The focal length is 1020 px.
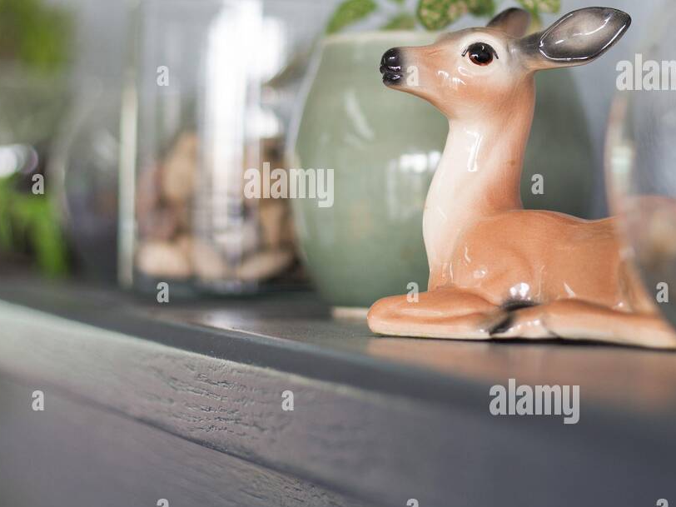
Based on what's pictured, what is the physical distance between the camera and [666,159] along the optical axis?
1.32ft

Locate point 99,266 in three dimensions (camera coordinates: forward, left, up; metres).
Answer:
(1.01, 0.24, -0.01)

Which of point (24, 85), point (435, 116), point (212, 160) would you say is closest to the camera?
point (435, 116)

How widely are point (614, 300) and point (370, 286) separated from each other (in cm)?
17

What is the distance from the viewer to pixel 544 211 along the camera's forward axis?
54 cm

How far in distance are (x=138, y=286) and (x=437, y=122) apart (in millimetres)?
311

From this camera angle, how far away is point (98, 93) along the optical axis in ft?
3.51

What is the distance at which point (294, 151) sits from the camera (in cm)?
67

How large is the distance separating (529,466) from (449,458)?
0.04m

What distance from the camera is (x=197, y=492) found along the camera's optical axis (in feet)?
1.97

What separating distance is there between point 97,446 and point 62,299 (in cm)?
15

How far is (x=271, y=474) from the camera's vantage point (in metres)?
0.53

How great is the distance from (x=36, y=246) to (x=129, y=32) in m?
0.40

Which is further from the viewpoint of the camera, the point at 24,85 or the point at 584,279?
the point at 24,85

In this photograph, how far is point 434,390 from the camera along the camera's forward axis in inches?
15.3

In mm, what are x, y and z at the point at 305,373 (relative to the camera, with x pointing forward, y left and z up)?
(455, 14, -53)

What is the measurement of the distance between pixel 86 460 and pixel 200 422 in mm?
228

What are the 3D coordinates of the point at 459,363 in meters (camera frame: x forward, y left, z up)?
(0.42, -0.05, -0.04)

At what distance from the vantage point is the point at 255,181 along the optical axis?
75cm

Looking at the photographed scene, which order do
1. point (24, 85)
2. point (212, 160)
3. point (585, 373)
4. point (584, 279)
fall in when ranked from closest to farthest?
point (585, 373), point (584, 279), point (212, 160), point (24, 85)

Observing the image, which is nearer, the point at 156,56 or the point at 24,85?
the point at 156,56

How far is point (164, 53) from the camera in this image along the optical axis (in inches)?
31.4

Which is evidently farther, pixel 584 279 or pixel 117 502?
pixel 117 502
